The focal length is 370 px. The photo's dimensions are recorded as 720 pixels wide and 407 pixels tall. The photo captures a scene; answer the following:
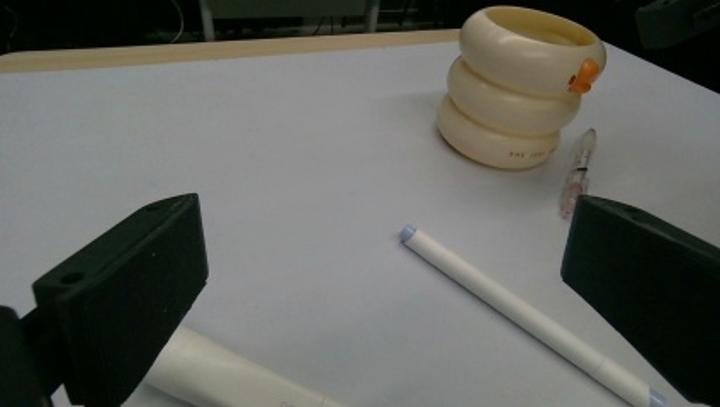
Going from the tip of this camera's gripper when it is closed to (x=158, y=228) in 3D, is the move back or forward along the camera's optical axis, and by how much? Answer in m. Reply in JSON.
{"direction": "back", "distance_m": 0.041}

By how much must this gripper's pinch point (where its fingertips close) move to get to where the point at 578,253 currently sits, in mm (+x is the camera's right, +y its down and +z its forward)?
(42, 5, -26)

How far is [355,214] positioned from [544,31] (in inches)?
8.57

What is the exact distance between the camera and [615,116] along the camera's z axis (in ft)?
1.31

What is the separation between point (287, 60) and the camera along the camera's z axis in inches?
15.34

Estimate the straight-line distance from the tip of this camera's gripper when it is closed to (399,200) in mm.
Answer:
140

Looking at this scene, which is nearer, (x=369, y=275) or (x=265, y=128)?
(x=369, y=275)

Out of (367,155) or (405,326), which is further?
(367,155)

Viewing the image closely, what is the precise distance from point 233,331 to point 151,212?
108 mm

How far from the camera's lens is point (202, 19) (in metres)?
1.33

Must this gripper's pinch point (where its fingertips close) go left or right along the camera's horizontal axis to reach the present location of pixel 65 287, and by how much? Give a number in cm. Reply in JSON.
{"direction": "left", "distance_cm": 5.4}

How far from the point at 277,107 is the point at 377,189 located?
126 mm

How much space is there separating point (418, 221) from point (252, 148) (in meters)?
0.13

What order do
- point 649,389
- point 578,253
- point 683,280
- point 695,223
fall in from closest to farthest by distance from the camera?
point 683,280
point 578,253
point 649,389
point 695,223

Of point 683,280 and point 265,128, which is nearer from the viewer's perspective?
point 683,280

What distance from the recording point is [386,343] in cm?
17.5

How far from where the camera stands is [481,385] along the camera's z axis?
0.546ft

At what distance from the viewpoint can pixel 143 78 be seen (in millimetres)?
323

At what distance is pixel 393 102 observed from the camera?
353 millimetres

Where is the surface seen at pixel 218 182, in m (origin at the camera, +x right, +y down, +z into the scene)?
(-0.091, -0.013, 0.239)

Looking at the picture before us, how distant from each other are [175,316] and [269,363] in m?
0.10

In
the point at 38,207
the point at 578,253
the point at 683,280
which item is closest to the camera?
the point at 683,280

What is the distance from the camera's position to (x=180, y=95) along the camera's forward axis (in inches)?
12.19

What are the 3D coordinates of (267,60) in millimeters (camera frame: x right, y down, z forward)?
(-95, -149, 383)

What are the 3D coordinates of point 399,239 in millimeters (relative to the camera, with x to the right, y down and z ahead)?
(26, 23, 225)

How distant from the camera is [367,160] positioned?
0.916 feet

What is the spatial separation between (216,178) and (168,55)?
248mm
